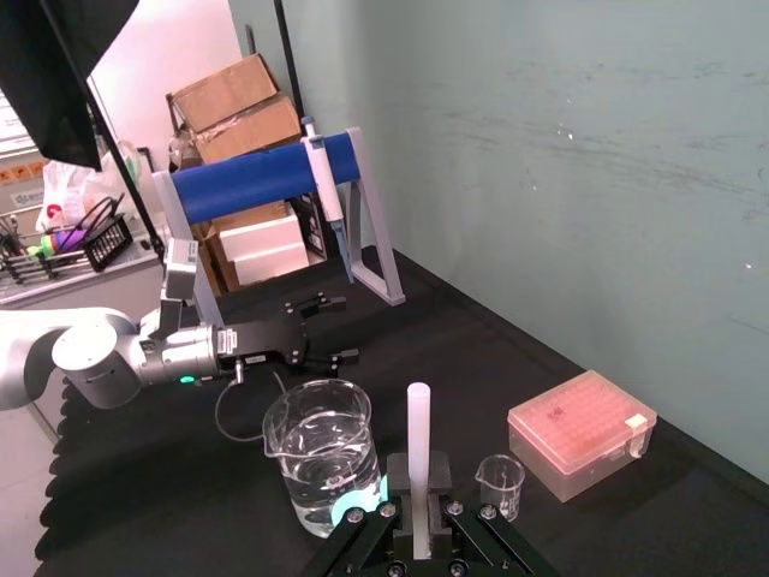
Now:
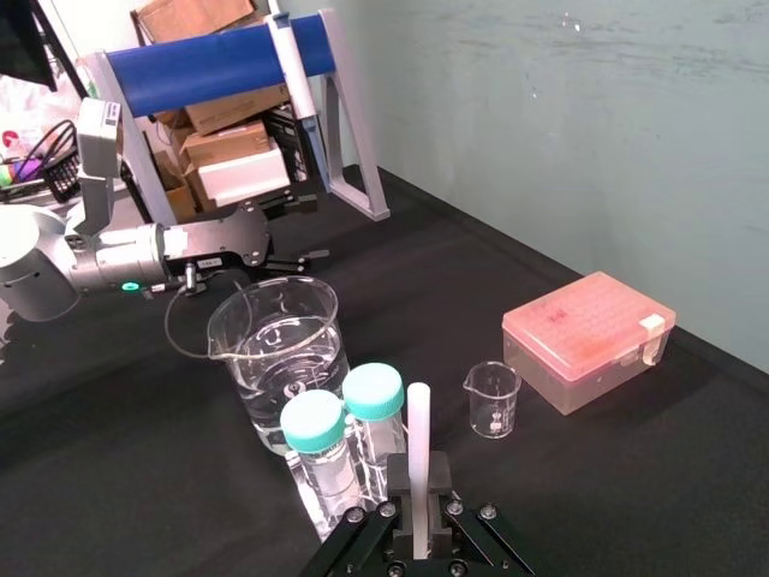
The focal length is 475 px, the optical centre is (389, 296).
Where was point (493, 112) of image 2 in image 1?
[497, 198]
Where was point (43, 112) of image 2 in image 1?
[86, 188]
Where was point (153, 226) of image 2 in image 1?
[209, 328]
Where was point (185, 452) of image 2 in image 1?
[232, 530]
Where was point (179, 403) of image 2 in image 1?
[224, 482]
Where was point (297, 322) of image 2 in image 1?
[333, 417]
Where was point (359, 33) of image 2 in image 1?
[374, 118]
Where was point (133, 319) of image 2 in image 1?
[177, 398]
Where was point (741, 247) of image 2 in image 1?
[723, 334]
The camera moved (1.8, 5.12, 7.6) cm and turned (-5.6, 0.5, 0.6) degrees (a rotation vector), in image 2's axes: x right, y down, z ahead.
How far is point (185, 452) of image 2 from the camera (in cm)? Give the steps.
Match in image 1: (232, 530)
Lens distortion: small
With the camera's turn undone = (232, 530) rotated by (5.6, -0.5, -0.6) degrees = (236, 477)
Shift in x = 236 - 185 = 51 px
Pixels from centre = 236 - 389 = -153 px
Depth = (focal length * move right - pixels from centre * move ahead) / shift = (475 * 1.8 - (-153) * 7.6) / 51 = (855 - (-1162.8)) / 51 = 2017.8 / 51 = 39.6 cm
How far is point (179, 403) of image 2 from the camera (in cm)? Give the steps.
Match in image 1: (224, 482)
Lens distortion: small
With the camera's turn undone = (224, 482) rotated by (5.6, -0.5, -0.6) degrees = (226, 432)
Shift in x = 226 - 179 = 47 px
Pixels from centre = 226 - 389 = -163 px
Depth = (focal length * move right - pixels from centre * move ahead) / shift = (475 * 1.8 - (-163) * 7.6) / 47 = (855 - (-1238.8)) / 47 = 2093.8 / 47 = 44.5 cm
